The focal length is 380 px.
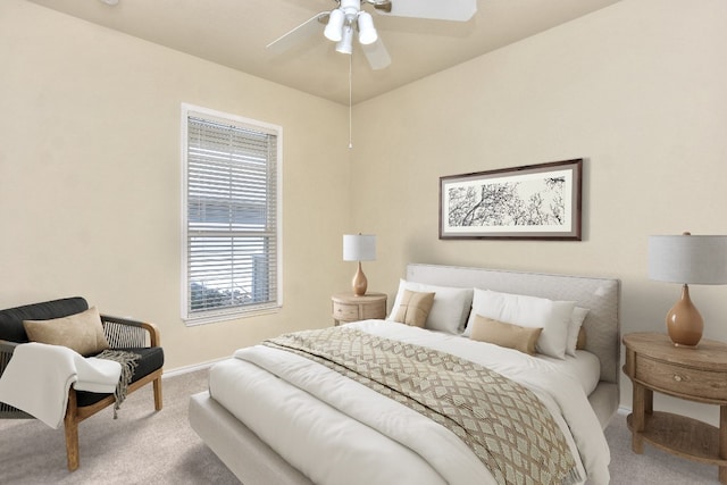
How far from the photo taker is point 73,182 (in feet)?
10.1

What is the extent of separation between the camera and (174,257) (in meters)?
3.64

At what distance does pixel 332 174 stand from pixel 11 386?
360cm

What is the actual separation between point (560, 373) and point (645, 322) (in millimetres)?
1122

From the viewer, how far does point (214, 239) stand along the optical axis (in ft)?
12.9

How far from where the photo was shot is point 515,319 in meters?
2.71

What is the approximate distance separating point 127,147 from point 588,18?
13.1ft

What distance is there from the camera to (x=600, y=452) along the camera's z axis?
186 centimetres

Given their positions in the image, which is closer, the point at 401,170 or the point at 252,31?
the point at 252,31

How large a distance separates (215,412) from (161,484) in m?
0.43

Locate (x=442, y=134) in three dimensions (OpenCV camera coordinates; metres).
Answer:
(0.83, -1.13, 3.96)

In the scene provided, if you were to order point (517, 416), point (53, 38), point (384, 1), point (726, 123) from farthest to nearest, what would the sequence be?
1. point (53, 38)
2. point (726, 123)
3. point (384, 1)
4. point (517, 416)

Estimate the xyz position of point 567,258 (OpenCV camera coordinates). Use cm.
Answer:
(168, 13, 310)

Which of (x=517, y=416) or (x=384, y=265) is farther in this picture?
(x=384, y=265)

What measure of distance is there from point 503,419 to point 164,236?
3.28 meters

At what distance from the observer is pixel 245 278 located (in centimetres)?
420

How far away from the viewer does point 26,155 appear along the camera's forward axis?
288 centimetres

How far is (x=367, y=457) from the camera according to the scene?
1.39m

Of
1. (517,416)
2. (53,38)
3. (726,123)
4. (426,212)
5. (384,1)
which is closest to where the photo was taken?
(517,416)

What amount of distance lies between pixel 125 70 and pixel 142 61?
0.58ft

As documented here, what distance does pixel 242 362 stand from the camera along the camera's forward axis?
2.38 metres

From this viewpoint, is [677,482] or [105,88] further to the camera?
[105,88]

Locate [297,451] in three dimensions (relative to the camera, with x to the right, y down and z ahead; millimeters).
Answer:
(-287, 904, 1631)
